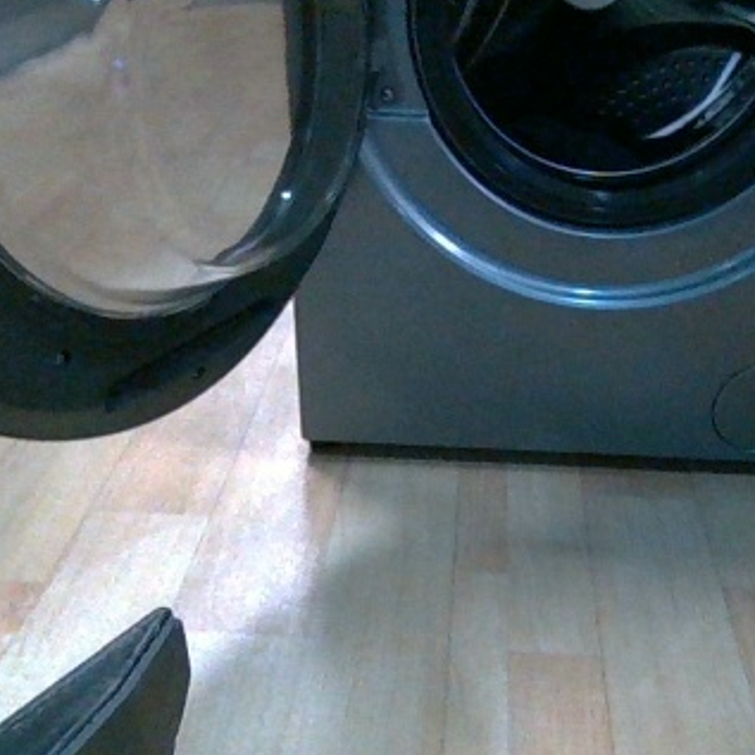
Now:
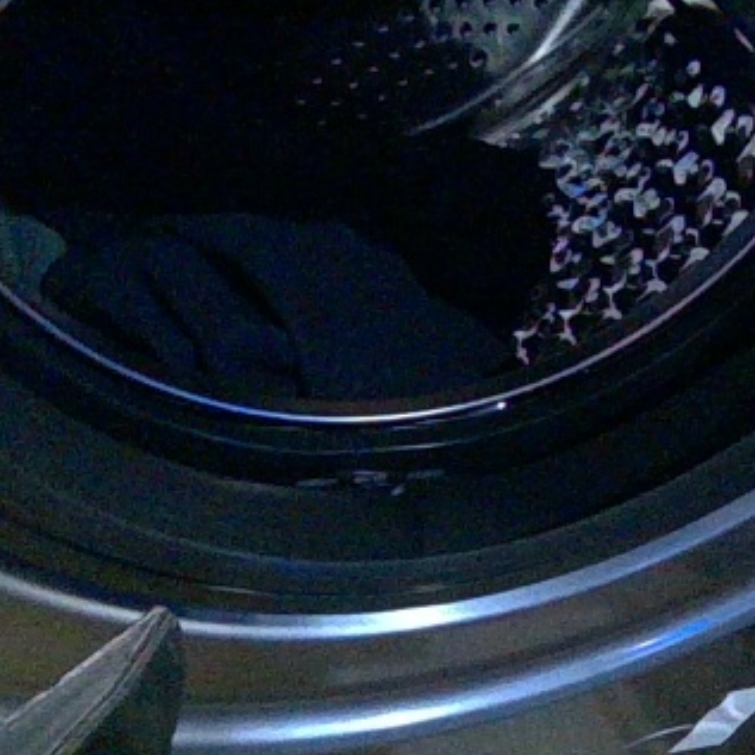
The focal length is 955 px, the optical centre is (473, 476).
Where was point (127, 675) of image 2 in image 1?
on the gripper
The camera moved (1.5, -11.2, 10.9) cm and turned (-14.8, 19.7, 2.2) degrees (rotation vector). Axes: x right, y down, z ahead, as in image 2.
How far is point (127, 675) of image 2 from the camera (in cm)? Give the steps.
Match in image 1: it moves with the camera, so can't triangulate
Depth ≈ 8.5 cm
